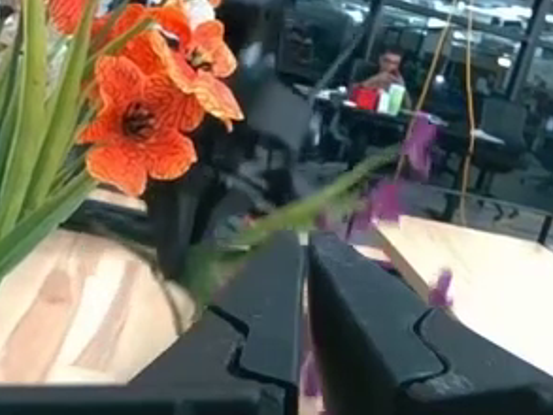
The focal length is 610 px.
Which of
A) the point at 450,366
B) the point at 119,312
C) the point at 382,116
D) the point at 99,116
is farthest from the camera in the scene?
the point at 382,116

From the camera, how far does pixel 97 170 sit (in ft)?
0.499

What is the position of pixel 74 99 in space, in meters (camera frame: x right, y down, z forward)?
(-0.053, -0.028, 0.158)

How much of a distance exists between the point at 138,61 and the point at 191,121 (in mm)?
21

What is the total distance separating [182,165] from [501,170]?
4463mm

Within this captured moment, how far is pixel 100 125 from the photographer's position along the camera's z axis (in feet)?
0.502

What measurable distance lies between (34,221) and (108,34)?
0.053 meters

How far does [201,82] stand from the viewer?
15.7 centimetres

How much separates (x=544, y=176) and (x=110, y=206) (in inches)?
162.31

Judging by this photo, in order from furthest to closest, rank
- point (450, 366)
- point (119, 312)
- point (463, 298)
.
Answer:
1. point (119, 312)
2. point (463, 298)
3. point (450, 366)

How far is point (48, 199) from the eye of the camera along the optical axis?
0.534ft

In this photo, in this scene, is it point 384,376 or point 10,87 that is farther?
point 10,87

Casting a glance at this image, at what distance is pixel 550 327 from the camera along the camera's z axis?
1.361ft

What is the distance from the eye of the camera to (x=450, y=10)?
4079 millimetres

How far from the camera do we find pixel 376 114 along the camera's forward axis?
380.0 centimetres

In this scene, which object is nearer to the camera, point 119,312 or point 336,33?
point 119,312

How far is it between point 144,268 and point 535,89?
13.623 feet

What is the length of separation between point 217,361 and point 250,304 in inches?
0.55

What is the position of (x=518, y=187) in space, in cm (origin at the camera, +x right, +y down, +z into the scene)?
(168.1, -14.5, 433.5)

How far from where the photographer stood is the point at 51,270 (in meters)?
0.619

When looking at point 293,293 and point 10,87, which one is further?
point 10,87

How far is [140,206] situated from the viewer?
2.662 ft

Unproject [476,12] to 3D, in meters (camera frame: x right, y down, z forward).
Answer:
(1.351, -1.322, 4.096)
